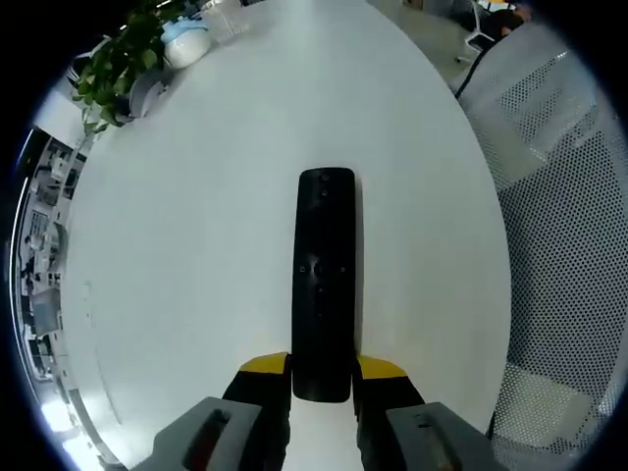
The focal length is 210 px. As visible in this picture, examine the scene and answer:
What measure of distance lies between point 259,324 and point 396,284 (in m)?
0.100

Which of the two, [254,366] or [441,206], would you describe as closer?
[254,366]

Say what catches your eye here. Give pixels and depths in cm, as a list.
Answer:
- black remote (325, 274): 11.5 cm
- white worktop (196, 235): 15.7 cm

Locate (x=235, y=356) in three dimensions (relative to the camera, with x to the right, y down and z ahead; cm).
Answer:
(-7.0, 8.4, 13.7)

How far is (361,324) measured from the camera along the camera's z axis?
0.130m

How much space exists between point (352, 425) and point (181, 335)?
0.167 m

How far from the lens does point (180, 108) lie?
0.664 feet

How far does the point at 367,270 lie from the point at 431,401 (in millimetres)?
118

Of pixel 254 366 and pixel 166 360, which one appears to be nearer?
pixel 254 366

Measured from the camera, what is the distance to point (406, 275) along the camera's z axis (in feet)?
0.429

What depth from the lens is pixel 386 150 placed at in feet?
0.481

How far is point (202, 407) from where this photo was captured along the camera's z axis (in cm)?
4.8

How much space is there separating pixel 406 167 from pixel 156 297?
26.0 cm

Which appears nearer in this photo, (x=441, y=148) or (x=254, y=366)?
(x=254, y=366)

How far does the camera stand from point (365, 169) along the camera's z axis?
0.480 ft

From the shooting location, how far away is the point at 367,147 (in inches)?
5.86

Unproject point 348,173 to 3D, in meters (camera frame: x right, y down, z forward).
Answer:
(0.015, -0.048, 0.122)

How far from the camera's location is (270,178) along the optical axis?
6.12 inches
